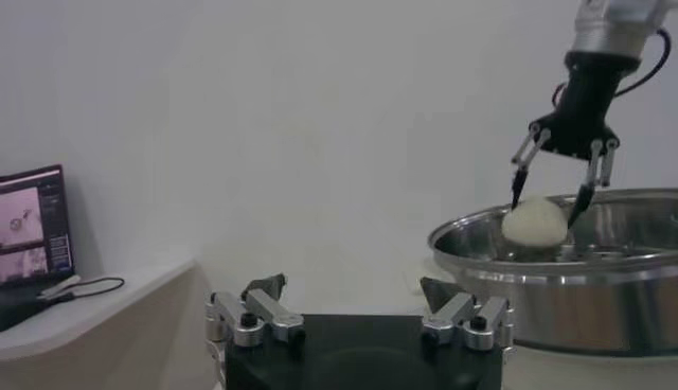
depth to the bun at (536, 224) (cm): 41.7
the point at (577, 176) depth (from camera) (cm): 64.3
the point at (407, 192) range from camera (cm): 69.3
